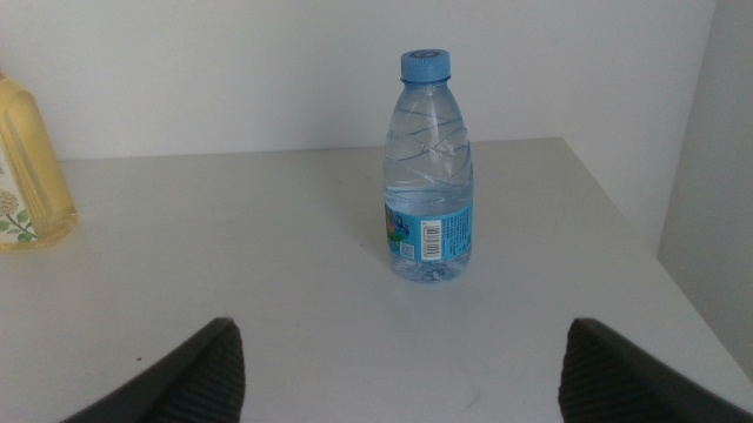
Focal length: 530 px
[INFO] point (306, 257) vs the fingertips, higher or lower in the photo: higher
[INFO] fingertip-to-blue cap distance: 9 in
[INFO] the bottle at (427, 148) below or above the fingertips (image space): above
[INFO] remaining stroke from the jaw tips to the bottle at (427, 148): 10 in
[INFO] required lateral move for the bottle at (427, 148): right
